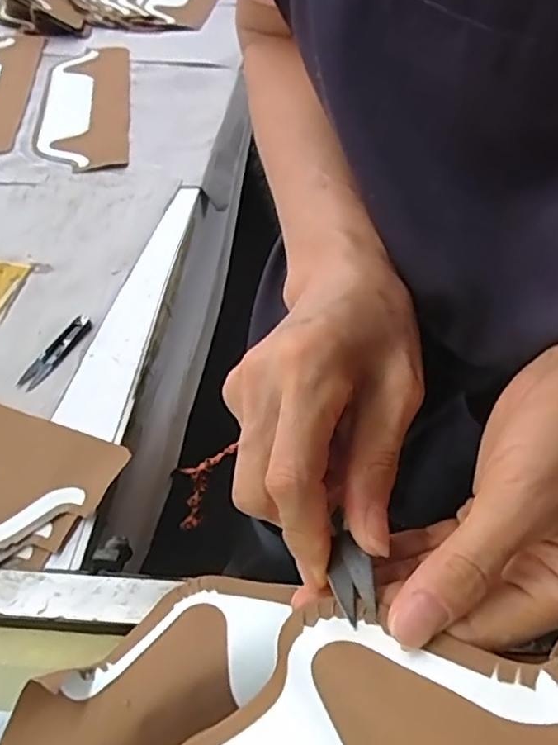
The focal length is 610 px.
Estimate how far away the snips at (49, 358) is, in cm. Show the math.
Edges: (88, 318), (22, 389)
Real size ≈ 9.6 cm
Apparent size = √((88 - 22)² + (389 - 318)²) = 97 px
Depth = focal length · real size / apparent size = 610 · 9.6 / 97 = 60.4 cm
